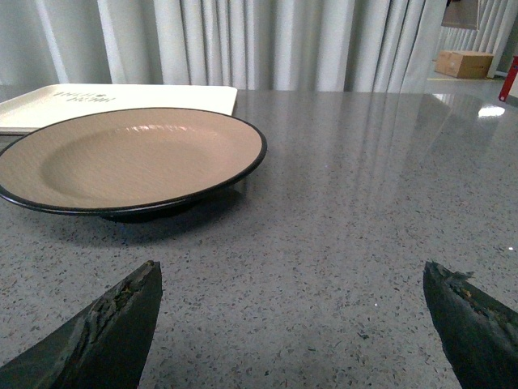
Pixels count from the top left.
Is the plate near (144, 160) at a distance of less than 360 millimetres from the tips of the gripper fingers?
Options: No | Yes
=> Yes
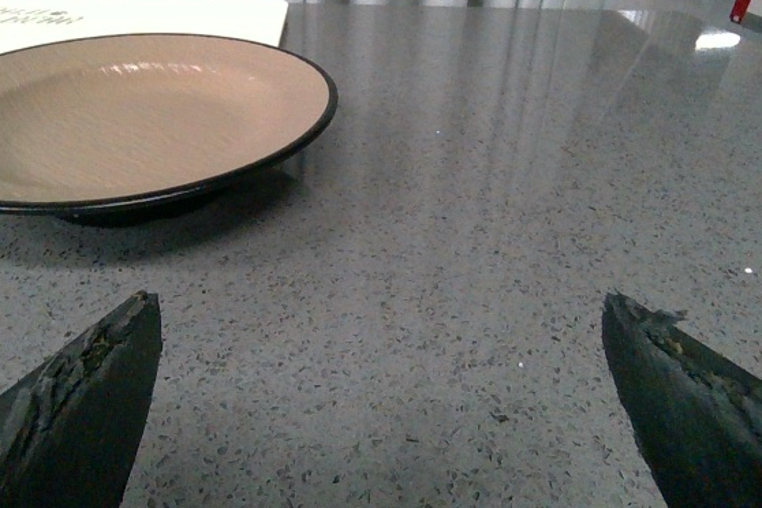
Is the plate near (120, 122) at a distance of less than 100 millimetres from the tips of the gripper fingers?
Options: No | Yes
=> No
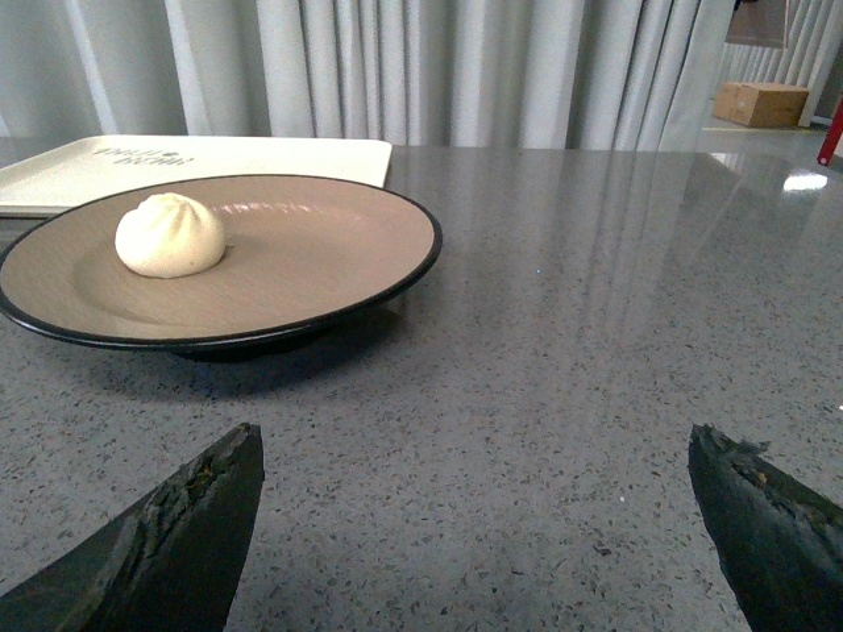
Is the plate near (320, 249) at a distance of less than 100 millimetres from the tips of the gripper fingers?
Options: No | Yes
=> No
